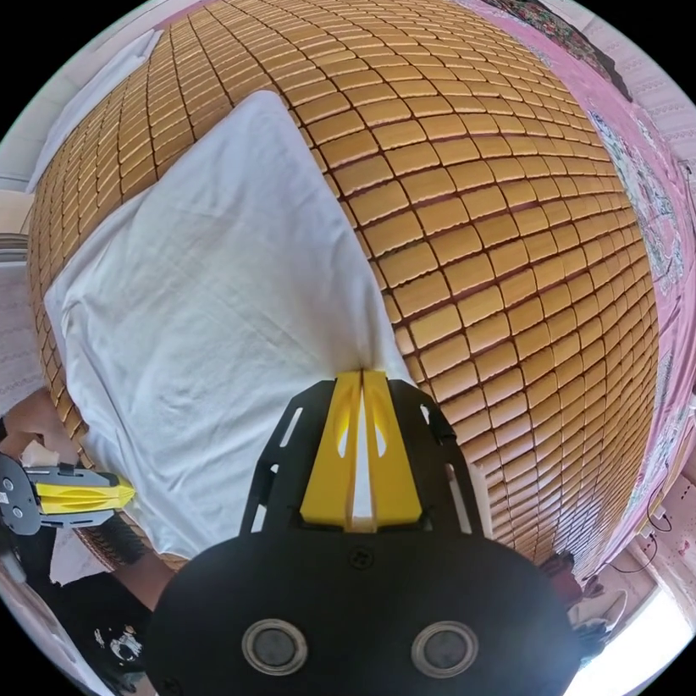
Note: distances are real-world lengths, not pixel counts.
[request] How far would I have to move to get from the point at (328, 541) to the point at (269, 560) in a straight line? Answer in a sentence.
[reply] The estimated distance from the point at (269, 560) to the point at (328, 541) is 1.5 cm.
[request] Say the depth of the point at (274, 539). Answer in a sentence.
[reply] Measured from the camera, the point at (274, 539) is 4.4 cm away.
[request] depth from camera for the point at (322, 539)
Answer in a sentence.
[reply] The distance from the camera to the point at (322, 539) is 4.4 cm.
[request] Tell me how far into the scene the point at (273, 539) sits, measured from the camera. Answer in a sentence.
[reply] In camera coordinates, the point at (273, 539) has a depth of 4.3 cm.
[request] How far is the point at (453, 555) from me, looking through this camera? Answer in a sentence.
[reply] The range from the camera to the point at (453, 555) is 3.7 cm.
